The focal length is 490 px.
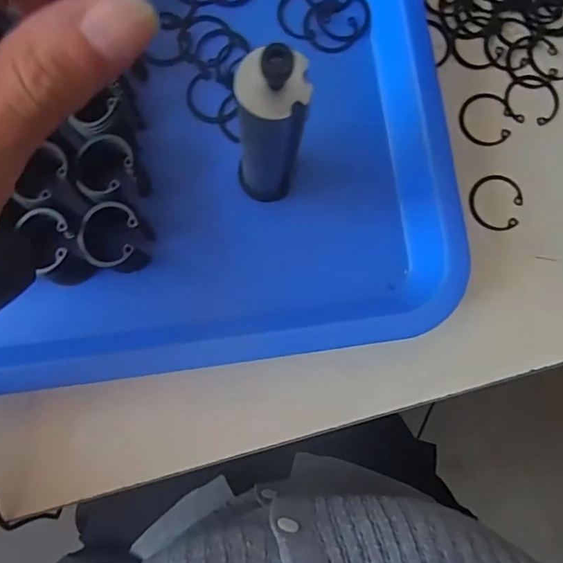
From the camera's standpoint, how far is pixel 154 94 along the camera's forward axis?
0.308 m

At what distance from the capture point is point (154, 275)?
0.298m

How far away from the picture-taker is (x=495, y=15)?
1.069 feet

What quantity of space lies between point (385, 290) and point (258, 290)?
80mm

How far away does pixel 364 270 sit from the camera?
0.318 m

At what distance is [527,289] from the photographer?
0.319 metres

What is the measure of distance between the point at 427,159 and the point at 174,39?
18.0cm

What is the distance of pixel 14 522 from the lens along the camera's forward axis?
289 millimetres

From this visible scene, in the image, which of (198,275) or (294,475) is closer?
(198,275)

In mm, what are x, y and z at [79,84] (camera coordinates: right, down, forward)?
(-44, -43, 101)

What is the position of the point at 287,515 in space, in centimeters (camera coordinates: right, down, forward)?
(0.3, 12.9, 27.8)

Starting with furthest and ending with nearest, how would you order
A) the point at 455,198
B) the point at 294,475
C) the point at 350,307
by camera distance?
1. the point at 294,475
2. the point at 350,307
3. the point at 455,198

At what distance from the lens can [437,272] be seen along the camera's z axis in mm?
288

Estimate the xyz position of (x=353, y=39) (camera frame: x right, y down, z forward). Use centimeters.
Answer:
(4.8, -16.1, 31.8)

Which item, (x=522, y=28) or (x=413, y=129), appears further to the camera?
(x=522, y=28)

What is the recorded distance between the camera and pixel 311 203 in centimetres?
32.5

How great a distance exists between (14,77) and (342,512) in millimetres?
263

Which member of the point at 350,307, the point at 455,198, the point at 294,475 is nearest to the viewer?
the point at 455,198

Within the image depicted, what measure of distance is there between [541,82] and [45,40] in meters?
0.334

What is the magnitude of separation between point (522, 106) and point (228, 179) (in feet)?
0.660

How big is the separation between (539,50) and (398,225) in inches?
6.16

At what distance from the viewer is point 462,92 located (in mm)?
323
